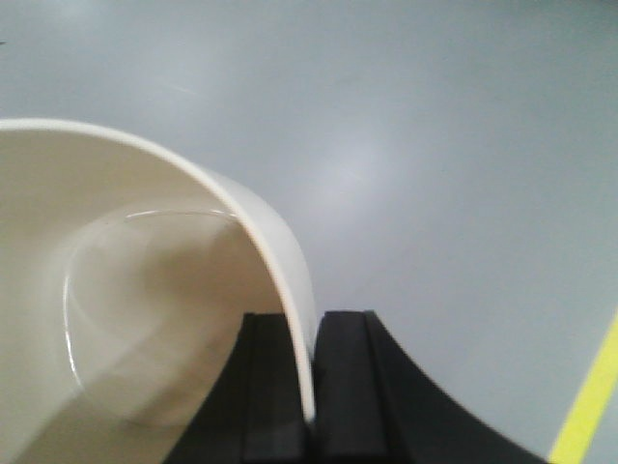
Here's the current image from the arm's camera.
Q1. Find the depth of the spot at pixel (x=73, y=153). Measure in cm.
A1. 13.1 cm.

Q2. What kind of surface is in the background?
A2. A smooth, plain grey surface.

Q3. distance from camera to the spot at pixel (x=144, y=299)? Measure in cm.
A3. 17.4 cm.

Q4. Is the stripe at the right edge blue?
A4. No, the stripe at the right edge is yellow.

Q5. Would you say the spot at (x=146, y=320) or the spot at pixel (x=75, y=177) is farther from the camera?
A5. The spot at (x=146, y=320).

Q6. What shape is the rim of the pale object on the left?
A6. Its rim is rounded, like a circle or oval.

